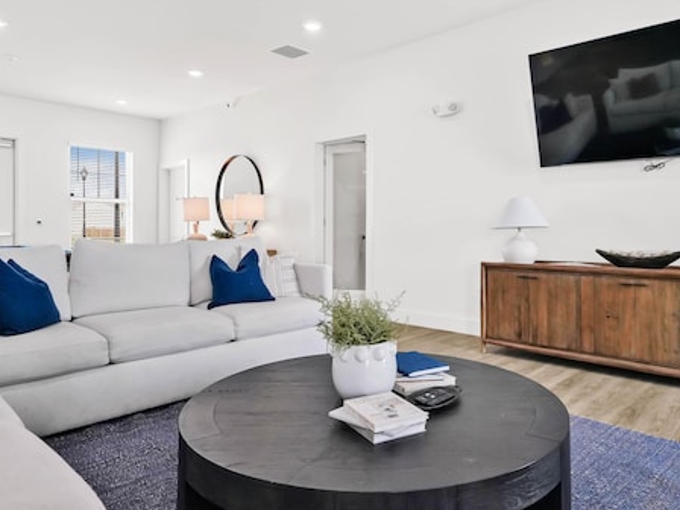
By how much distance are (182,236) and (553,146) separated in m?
5.95

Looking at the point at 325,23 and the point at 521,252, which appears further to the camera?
the point at 325,23

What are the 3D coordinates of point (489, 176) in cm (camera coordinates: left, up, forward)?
(-125, 65, 418)

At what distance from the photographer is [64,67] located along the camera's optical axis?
5654 mm

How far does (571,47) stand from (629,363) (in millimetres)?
2196

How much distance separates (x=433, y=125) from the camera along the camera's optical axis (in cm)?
457

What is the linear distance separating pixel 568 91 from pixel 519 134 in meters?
0.50

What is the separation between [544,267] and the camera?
3395 millimetres

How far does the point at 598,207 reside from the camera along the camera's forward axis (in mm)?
3566

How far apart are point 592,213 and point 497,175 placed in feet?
2.75

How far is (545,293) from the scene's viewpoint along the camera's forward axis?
3425mm

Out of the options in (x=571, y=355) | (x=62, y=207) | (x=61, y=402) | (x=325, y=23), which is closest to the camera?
(x=61, y=402)

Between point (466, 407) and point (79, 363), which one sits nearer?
point (466, 407)

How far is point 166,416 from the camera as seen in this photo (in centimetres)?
252

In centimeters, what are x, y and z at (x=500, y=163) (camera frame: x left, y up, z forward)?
(-132, 75, 411)

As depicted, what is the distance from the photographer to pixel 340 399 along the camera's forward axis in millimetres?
1626

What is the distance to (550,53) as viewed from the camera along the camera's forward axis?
3622 mm

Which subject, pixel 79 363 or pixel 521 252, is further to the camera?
pixel 521 252

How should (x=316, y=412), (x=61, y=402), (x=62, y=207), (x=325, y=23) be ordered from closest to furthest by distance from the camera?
(x=316, y=412) < (x=61, y=402) < (x=325, y=23) < (x=62, y=207)

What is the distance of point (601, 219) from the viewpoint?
11.6ft

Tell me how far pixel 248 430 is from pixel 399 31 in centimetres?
398

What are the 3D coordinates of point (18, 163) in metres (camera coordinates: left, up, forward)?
(4.19, 1.21, 7.01)

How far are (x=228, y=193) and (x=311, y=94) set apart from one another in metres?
1.94
